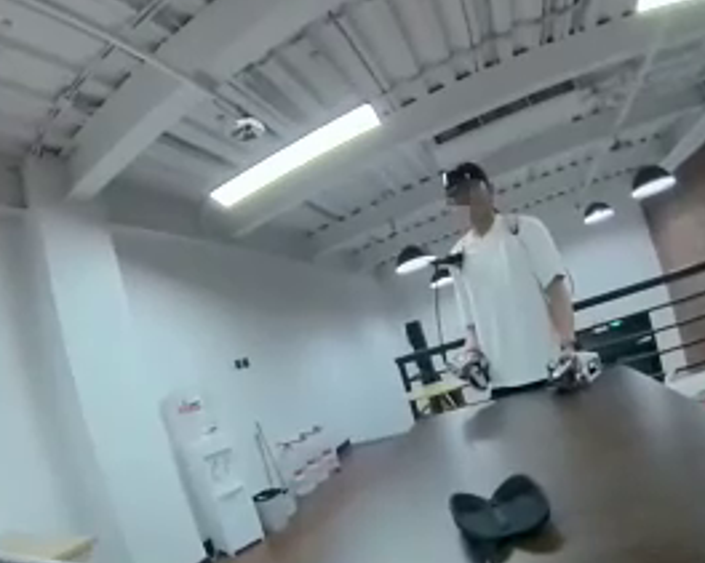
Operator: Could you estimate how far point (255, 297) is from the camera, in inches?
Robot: Depth: 164.1 inches.
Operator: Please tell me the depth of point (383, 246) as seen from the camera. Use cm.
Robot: Somewhere near 584.7 centimetres.
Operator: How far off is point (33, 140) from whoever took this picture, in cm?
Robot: The camera is 215.6 centimetres from point (33, 140).
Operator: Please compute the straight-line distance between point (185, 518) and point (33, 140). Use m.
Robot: About 2.667 metres apart.
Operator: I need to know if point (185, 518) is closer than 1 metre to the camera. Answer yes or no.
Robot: No
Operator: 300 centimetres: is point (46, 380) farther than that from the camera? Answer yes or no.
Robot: No
